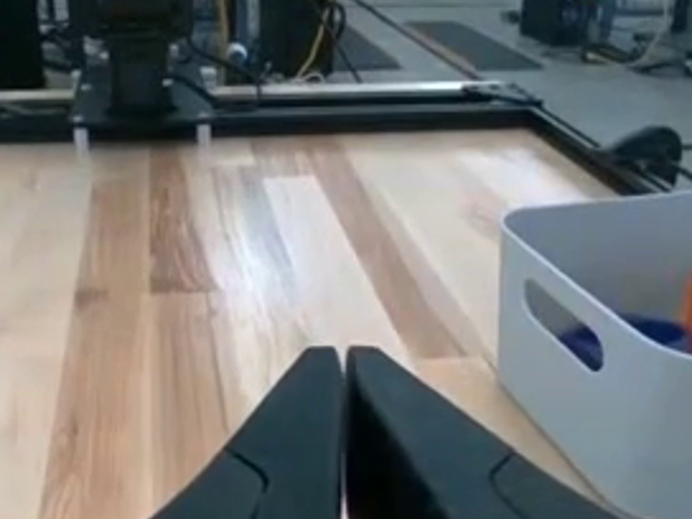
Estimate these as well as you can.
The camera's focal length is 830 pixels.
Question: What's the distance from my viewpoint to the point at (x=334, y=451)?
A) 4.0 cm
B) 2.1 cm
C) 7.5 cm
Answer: C)

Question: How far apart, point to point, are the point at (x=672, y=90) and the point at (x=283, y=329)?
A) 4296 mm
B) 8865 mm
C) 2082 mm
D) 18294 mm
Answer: A)

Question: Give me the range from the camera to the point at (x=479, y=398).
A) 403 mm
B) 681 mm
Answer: A)

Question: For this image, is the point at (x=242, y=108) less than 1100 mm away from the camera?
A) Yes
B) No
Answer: A)

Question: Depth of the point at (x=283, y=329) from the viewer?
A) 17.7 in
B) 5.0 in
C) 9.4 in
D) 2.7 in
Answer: A)

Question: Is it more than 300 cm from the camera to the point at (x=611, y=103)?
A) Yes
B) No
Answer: A)

